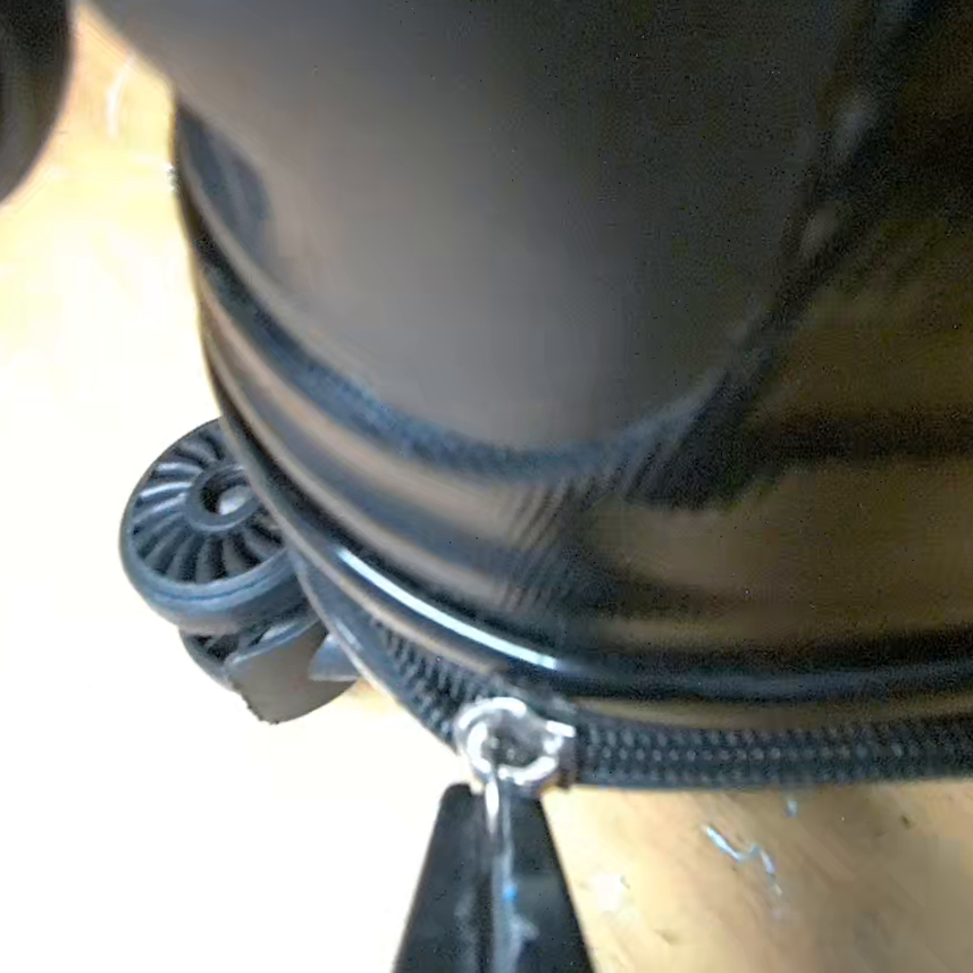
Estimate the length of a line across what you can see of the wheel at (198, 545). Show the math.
True span: about 4.0 cm
Edges: (152, 464), (247, 628)
Apparent span = sqrt((247 - 152)^2 + (628 - 464)^2) = 190 px
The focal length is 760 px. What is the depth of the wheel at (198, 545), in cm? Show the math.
Depth = focal length * true span / apparent span = 760 * 4.0 / 190 = 16.0 cm
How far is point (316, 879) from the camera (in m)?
0.170
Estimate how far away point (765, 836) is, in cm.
16.5
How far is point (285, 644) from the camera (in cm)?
15.5
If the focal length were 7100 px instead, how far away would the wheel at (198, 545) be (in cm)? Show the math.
Depth = focal length * true span / apparent span = 7100 * 4.0 / 190 = 149.5 cm
